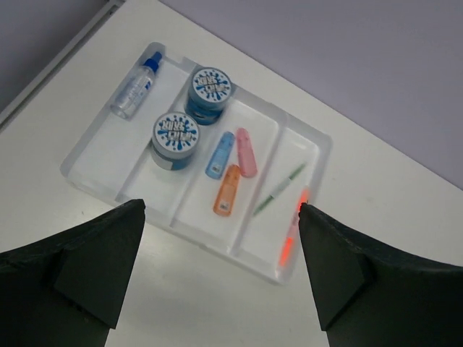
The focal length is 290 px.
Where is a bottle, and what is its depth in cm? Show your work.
Position in the image: (129, 99)
Endpoints: (131, 79), (148, 90)
Size in the image = sqrt((148 - 131)**2 + (90 - 79)**2) = 20 px
True size ~ 3.0 cm
Distance from the camera = focal length * true size / size in the image = 290 * 3.0 / 20 = 43.5 cm
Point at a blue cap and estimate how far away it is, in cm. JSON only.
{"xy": [152, 63], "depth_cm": 45.4}
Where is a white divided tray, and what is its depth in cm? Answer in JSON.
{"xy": [110, 164], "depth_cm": 41.1}
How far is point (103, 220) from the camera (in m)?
0.110
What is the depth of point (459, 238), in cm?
58.1
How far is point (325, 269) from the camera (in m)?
0.106
